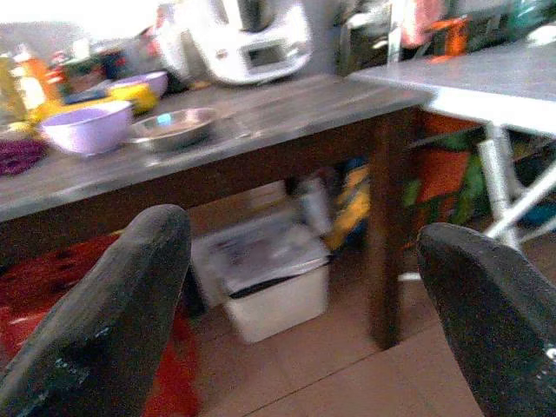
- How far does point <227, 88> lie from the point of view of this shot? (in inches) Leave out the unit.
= 37.0
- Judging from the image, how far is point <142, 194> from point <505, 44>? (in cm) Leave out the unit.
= 98.1
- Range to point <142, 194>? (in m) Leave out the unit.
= 0.514
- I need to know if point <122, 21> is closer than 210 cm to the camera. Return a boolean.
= True
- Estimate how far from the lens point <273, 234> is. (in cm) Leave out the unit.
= 110.0
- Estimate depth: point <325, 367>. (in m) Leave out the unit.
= 0.980
